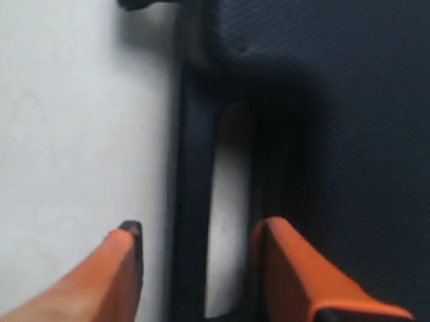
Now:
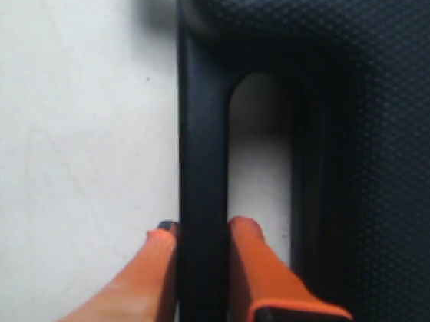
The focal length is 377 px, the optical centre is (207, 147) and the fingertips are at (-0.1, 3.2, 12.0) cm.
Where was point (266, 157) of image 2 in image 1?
[234, 166]
